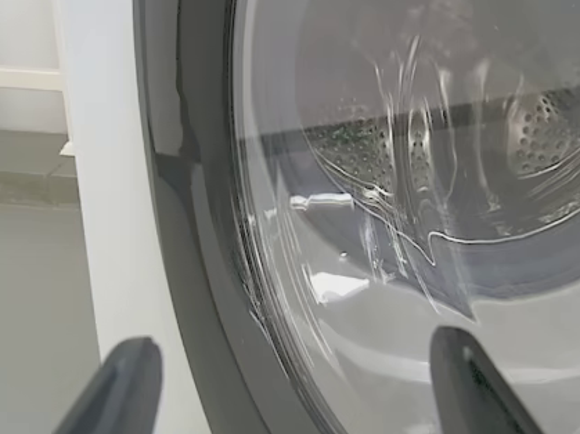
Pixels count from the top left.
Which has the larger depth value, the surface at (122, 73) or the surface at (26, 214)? the surface at (26, 214)
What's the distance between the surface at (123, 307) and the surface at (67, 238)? 73.2 cm
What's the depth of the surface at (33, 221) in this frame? 127.1 cm
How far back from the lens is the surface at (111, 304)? 54.3 cm
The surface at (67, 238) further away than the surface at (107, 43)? yes
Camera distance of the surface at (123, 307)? 54.3 cm
